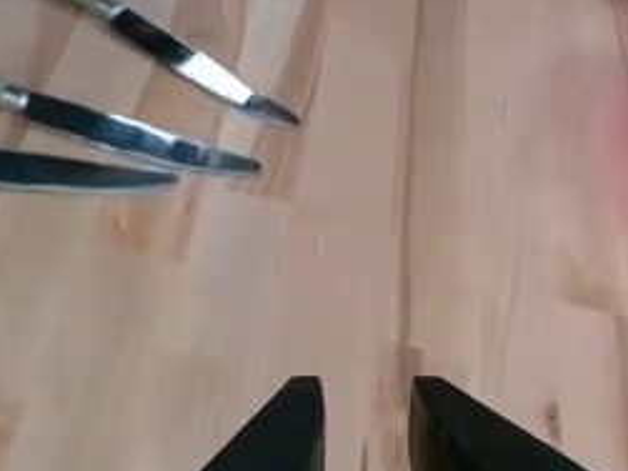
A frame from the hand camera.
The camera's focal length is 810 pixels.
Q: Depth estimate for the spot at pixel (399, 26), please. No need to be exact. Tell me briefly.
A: 51 cm from the camera.
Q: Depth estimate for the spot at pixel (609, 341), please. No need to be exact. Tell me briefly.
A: 39 cm from the camera.
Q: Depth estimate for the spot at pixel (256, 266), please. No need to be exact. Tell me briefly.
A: 37 cm from the camera.
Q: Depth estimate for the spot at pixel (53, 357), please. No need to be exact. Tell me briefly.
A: 32 cm from the camera.
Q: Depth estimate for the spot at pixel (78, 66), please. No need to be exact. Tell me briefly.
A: 42 cm from the camera.
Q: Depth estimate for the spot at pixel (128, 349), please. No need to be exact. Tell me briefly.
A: 33 cm from the camera.
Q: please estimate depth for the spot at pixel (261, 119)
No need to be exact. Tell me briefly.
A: Estimated at 43 cm.
